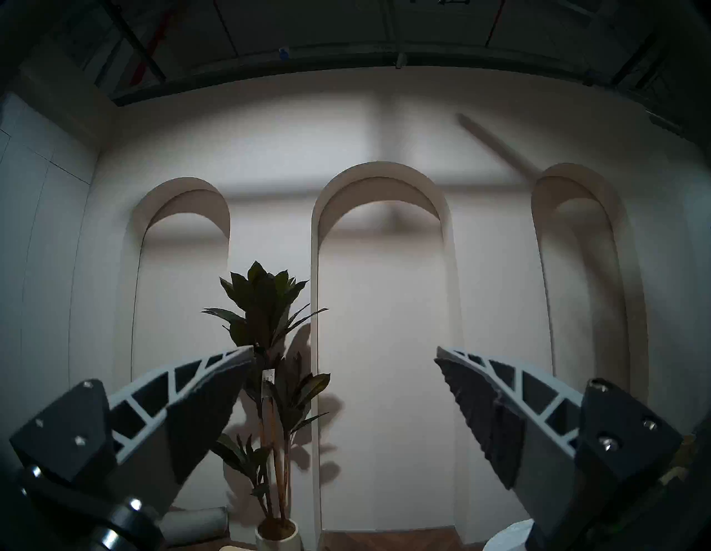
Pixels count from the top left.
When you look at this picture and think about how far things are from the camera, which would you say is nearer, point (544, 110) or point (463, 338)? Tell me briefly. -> Comparing how far point (544, 110) and point (463, 338) are from the camera, the nearer is point (463, 338).
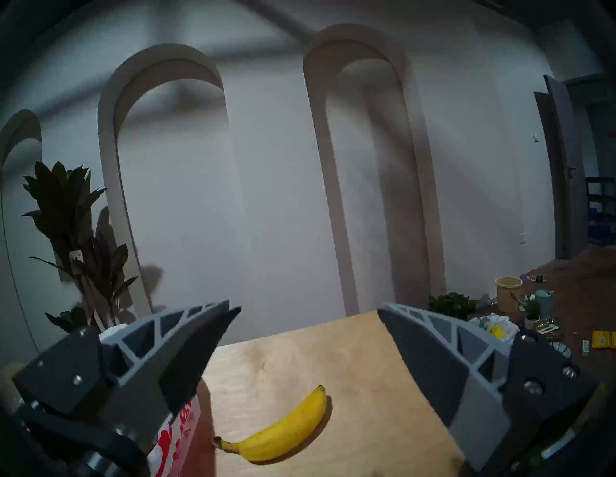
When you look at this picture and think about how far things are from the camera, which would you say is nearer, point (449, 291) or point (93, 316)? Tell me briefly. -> Comparing how far point (449, 291) and point (93, 316) are from the camera, the nearer is point (93, 316).
